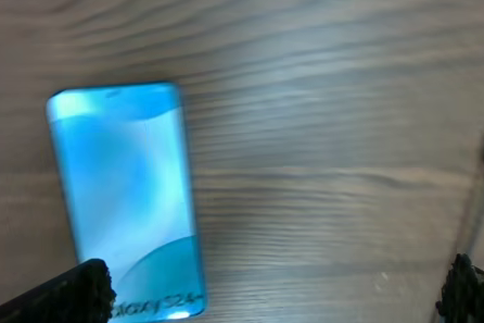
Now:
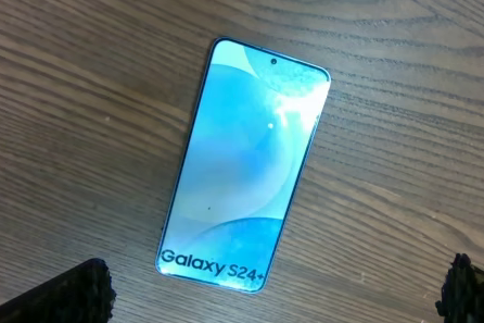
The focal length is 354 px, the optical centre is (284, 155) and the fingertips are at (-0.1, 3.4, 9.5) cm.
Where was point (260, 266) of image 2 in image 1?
[194, 287]
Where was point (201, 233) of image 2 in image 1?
[122, 278]
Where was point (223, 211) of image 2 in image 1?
[132, 251]
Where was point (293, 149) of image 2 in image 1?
[170, 166]
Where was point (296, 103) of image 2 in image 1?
[154, 123]
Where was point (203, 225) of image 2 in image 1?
[121, 270]
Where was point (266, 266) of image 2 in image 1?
[199, 285]
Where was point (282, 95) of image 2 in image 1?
[136, 121]
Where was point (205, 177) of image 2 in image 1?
[102, 224]
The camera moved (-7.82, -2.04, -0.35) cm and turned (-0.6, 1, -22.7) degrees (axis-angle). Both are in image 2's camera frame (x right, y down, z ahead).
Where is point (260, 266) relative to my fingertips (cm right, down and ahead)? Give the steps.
In image 1: (194, 287)
Lens distortion: small
Corrected for the turn = (194, 287) rotated by (0.6, -1, 22.7) degrees = (144, 237)
Disparity in x = 144 - 260 = -116 px
Pixels from centre = 144 - 284 = -140 px
Depth = (focal length * move right - pixels from centre * move ahead) / disparity = (354 * (-7.82) - (-140) * (-0.35)) / (-116) = (-2768.28 - 49) / (-116) = -2817.28 / (-116) = 24.3 cm
Right of the camera = (x - centre x) * depth / focal length = (260 - 284) * 24.3 / 354 = -1.6 cm
Down from the camera = (y - centre y) * depth / focal length = (266 - 155) * 24.3 / 354 = 7.6 cm
Offset = (right, down, depth) - fingertips = (-1.6, 7.6, 24.3) - (-0.1, 3.4, 9.5) = (-1.5, 4.2, 14.8) cm
Would closing now pinch that exact spot? no
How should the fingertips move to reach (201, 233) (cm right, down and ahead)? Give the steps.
In image 1: (122, 278)
Lens distortion: small
Corrected for the turn = (122, 278) rotated by (0.6, -1, 22.7) degrees = (80, 201)
Disparity in x = 80 - 201 = -121 px
Pixels from centre = 80 - 284 = -204 px
Depth = (focal length * move right - pixels from centre * move ahead) / disparity = (354 * (-7.82) - (-204) * (-0.35)) / (-121) = (-2768.28 - 71.4) / (-121) = -2839.68 / (-121) = 23.5 cm
Right of the camera = (x - centre x) * depth / focal length = (201 - 284) * 23.5 / 354 = -5.5 cm
Down from the camera = (y - centre y) * depth / focal length = (233 - 155) * 23.5 / 354 = 5.2 cm
Offset = (right, down, depth) - fingertips = (-5.5, 5.2, 23.5) - (-0.1, 3.4, 9.5) = (-5.4, 1.8, 14.0) cm
Would closing now pinch that exact spot? no
